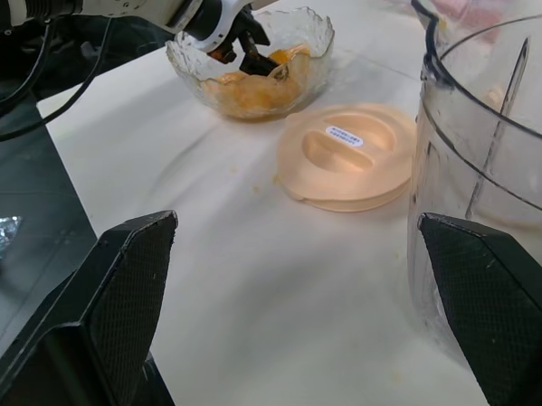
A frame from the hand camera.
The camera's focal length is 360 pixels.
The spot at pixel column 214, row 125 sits 419 mm from the camera.
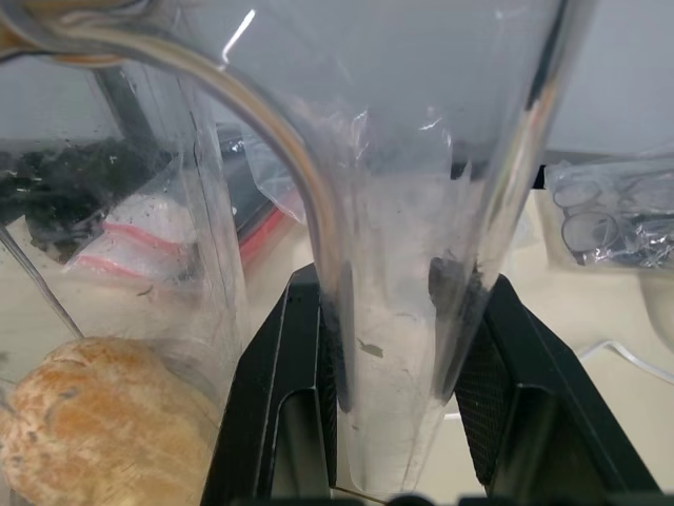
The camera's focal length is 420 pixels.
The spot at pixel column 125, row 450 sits 123 mm from the camera.
